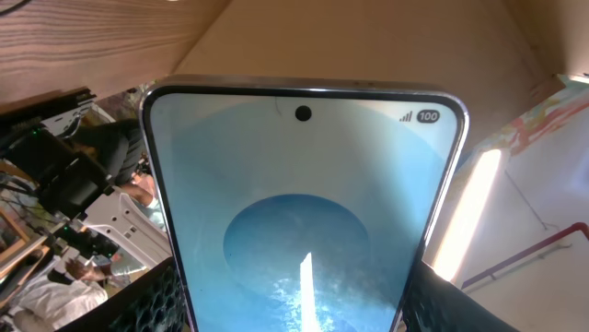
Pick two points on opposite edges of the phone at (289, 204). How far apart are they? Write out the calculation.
Actual span ≈ 7.3 cm
Endpoints: (162, 204), (440, 204)
Apparent span = 440 − 162 = 278 px
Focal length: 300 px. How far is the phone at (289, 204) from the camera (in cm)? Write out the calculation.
Depth = focal length × actual span ÷ apparent span = 300 × 7.3 ÷ 278 = 7.9 cm
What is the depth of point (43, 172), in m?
0.42
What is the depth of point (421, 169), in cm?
7.3
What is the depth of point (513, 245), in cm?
225.1
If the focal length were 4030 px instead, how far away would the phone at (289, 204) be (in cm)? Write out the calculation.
Depth = focal length × actual span ÷ apparent span = 4030 × 7.3 ÷ 278 = 105.8 cm
